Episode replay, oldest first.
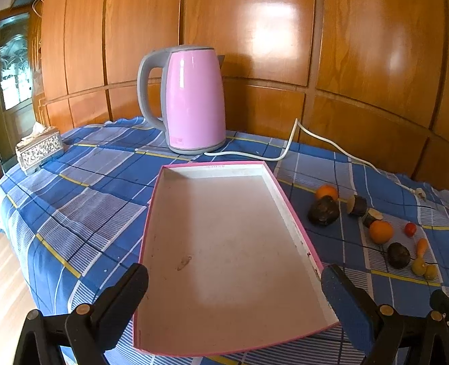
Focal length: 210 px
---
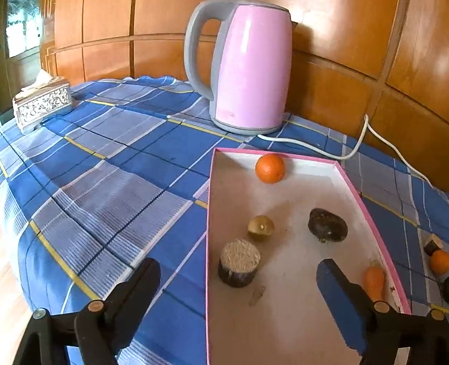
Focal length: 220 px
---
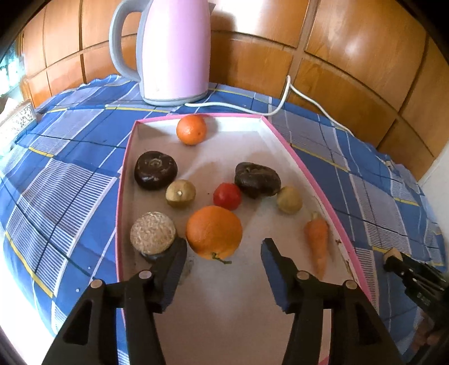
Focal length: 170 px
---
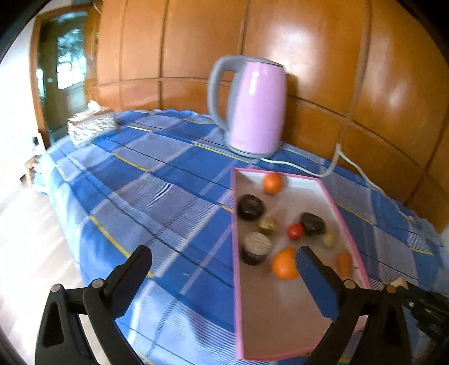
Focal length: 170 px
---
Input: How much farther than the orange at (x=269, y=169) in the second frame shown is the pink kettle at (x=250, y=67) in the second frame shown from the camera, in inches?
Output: I'd say 1.9 inches.
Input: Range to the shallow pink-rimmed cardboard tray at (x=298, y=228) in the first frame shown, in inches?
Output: Estimated at 9.5 inches.
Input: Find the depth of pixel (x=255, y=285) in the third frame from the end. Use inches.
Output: About 7.1 inches.
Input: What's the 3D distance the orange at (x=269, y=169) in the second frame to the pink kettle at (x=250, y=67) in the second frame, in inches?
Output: Roughly 7.0 inches.
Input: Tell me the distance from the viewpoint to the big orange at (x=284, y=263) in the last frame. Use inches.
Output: 7.1 inches or so.
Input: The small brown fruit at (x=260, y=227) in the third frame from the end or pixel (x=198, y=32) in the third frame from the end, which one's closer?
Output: Should be the small brown fruit at (x=260, y=227) in the third frame from the end.
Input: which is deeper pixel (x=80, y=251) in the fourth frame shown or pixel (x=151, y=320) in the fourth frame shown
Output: Looks like pixel (x=80, y=251) in the fourth frame shown.
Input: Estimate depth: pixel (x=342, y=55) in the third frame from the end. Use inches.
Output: Its depth is about 15.2 inches.
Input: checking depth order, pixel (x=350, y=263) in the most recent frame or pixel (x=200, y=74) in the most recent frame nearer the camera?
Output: Should be pixel (x=350, y=263) in the most recent frame.
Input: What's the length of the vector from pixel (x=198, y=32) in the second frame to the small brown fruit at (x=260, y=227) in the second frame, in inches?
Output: 12.1 inches
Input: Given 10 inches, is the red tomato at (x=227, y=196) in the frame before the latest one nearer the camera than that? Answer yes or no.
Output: Yes
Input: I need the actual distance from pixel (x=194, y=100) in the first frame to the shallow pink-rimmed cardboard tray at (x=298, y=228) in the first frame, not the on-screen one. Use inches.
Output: It's about 12.6 inches.
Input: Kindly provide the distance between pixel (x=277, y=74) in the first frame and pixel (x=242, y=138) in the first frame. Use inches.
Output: 7.9 inches
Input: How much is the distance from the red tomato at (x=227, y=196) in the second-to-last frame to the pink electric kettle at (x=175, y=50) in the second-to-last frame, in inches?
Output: The distance is about 10.3 inches.
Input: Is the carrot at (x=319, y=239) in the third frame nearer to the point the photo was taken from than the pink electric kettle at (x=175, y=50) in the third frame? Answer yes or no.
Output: Yes
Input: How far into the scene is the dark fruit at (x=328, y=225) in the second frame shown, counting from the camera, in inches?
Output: The camera is 8.1 inches from the dark fruit at (x=328, y=225) in the second frame shown.
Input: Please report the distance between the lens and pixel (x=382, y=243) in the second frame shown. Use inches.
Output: It's about 7.5 inches away.
